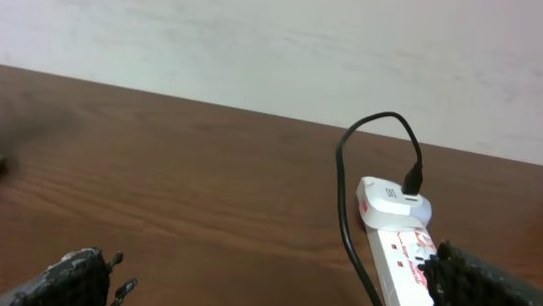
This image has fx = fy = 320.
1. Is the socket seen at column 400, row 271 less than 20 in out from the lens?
yes
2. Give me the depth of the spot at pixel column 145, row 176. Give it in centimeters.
39.2 cm
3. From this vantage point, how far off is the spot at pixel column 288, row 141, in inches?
20.9 in
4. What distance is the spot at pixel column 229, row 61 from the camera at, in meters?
0.585 m
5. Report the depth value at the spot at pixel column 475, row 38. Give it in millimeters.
539 mm
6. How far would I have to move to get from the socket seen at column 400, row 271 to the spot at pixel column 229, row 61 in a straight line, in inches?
17.5 in
